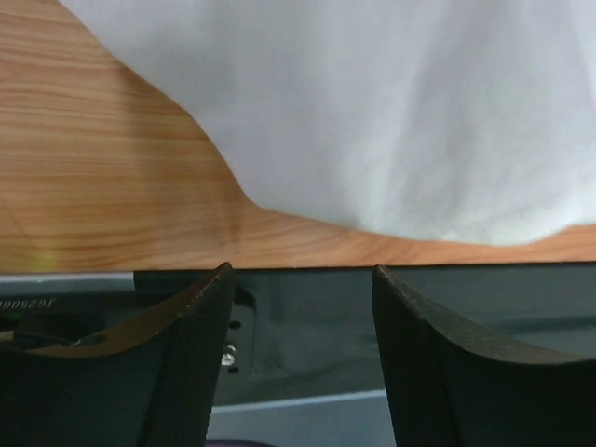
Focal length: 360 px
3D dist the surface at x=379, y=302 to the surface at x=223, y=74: 9.3 centimetres.
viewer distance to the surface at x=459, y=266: 19.1 centimetres.
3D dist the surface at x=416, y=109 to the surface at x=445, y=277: 10.0 centimetres.
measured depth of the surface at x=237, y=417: 25.0 centimetres.
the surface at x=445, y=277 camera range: 19.3 centimetres.
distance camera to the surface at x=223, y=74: 11.1 centimetres.
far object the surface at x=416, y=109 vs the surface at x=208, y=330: The surface at x=416, y=109.
